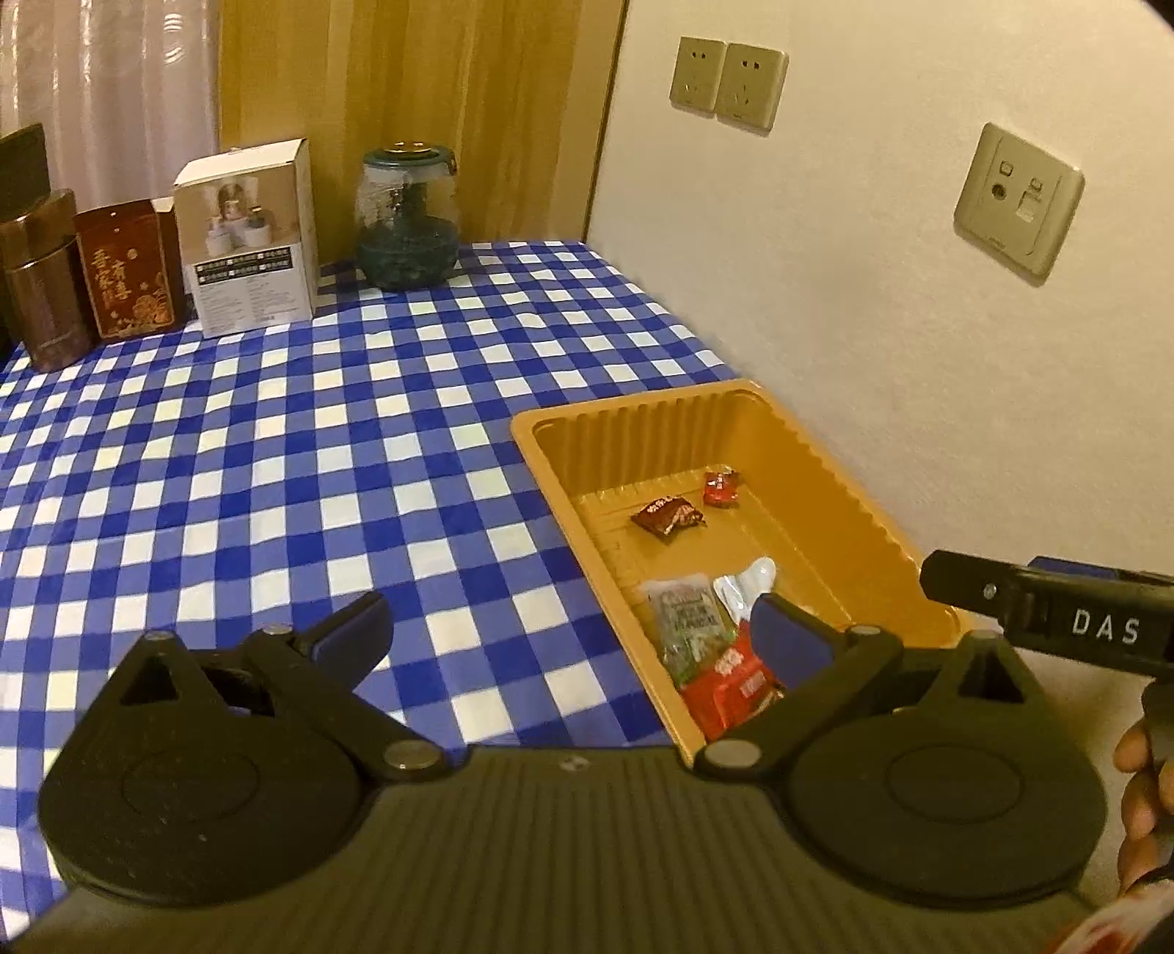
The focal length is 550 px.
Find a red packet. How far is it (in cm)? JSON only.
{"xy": [729, 687], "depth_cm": 24.2}
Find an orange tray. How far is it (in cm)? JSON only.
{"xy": [869, 514], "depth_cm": 33.9}
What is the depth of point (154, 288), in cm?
46.0
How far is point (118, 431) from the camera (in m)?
0.38
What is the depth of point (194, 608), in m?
0.29
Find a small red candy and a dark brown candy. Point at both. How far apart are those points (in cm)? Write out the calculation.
Small red candy: pixel (720, 489), depth ≈ 40.9 cm
Dark brown candy: pixel (665, 516), depth ≈ 38.3 cm
Gap in the image plane ≈ 5.1 cm
Depth gap = 40.9 − 38.3 = 2.6 cm
Distance = √(gap in the image plane² + depth gap²) = √(5.1² + 2.6²) = 5.7 cm
